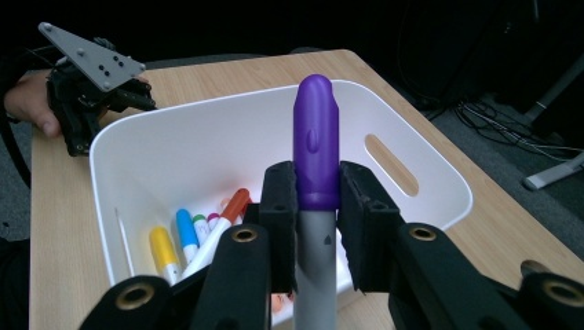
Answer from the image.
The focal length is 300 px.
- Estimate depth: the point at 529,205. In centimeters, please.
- approximately 143 centimeters
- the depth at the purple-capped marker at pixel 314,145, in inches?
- approximately 4 inches
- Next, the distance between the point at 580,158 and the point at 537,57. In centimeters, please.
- approximately 65 centimeters
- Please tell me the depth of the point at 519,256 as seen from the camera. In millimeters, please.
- approximately 388 millimeters
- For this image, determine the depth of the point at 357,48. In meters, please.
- approximately 1.53 meters
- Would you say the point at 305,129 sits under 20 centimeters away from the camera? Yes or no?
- yes
